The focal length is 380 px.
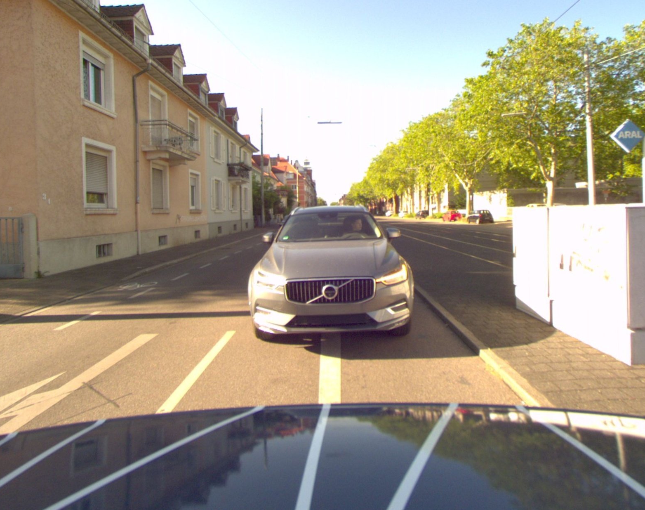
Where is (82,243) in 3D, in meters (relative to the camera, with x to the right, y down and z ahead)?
(-6.97, -0.38, 11.00)

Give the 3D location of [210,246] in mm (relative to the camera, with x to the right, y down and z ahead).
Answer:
(-5491, -462, 18408)

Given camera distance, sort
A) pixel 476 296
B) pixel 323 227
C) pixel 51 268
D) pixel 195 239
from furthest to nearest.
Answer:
pixel 195 239 → pixel 51 268 → pixel 476 296 → pixel 323 227

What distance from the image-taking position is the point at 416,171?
69392 millimetres

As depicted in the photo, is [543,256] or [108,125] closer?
[543,256]

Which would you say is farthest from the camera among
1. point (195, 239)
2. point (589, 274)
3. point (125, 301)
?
point (195, 239)

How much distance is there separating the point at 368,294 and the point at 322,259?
0.98 meters

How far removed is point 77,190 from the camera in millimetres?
10736

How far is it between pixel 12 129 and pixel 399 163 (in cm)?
6875

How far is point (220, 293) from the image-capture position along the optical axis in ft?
27.3

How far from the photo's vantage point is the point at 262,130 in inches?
1477

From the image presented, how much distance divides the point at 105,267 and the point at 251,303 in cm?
993

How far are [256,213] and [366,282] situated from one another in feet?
118

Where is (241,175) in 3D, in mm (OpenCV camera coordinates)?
(-5867, -5741, 26627)

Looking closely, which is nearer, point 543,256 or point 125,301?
point 543,256

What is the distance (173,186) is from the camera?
1713 centimetres

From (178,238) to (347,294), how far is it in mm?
15607

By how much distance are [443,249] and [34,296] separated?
40.7 ft

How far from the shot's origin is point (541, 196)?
4274cm

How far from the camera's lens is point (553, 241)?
13.8 ft

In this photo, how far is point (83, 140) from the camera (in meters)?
10.9

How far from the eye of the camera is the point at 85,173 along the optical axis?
37.1 feet
